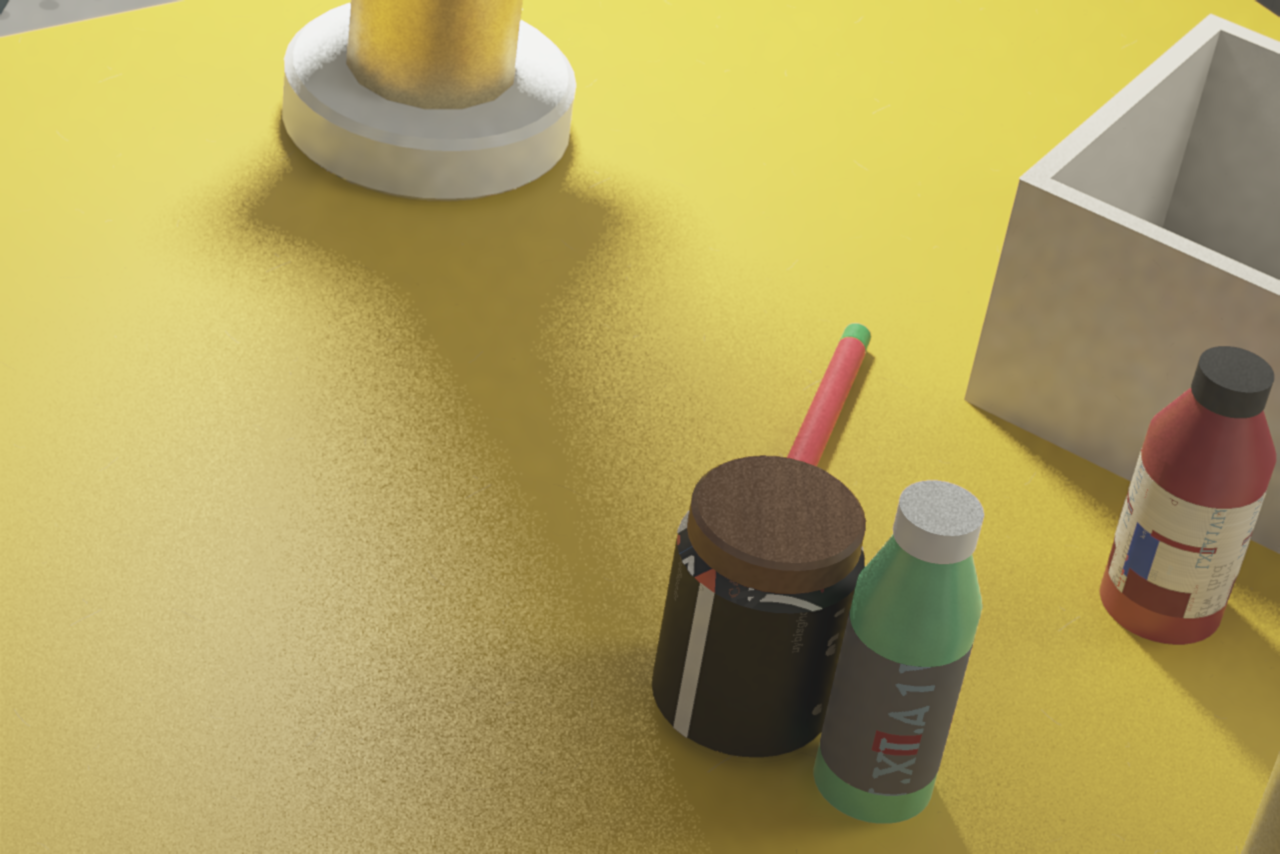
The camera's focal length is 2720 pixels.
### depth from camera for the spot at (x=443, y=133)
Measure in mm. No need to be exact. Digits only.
1289

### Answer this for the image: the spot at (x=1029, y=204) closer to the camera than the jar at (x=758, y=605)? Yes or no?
no

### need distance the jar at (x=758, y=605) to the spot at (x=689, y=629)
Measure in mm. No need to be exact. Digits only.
35

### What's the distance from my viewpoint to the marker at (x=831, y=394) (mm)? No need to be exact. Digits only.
1201

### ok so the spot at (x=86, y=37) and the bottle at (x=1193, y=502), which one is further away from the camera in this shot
spot at (x=86, y=37)

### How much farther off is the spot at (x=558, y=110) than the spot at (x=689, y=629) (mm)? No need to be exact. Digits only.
317

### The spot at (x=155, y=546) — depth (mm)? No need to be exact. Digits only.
1087

